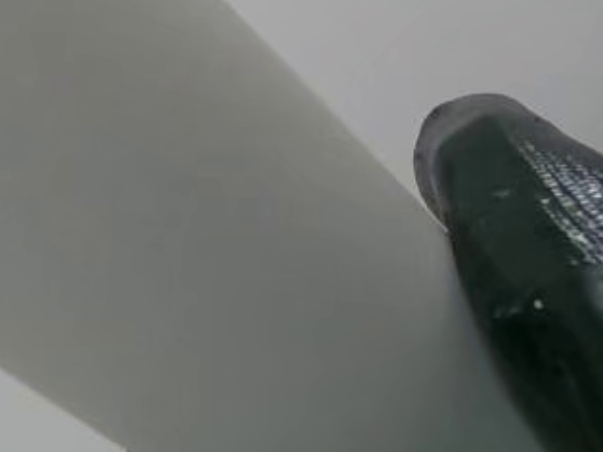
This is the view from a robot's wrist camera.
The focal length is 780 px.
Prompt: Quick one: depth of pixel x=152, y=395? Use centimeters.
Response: approx. 6.1cm

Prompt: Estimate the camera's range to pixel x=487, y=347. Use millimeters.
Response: approx. 67mm

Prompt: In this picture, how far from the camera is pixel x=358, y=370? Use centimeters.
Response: approx. 6.3cm

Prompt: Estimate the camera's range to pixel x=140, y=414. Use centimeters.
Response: approx. 6.2cm

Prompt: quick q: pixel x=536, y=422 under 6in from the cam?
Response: yes

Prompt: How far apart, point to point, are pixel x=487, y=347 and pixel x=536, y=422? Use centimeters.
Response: approx. 0.8cm

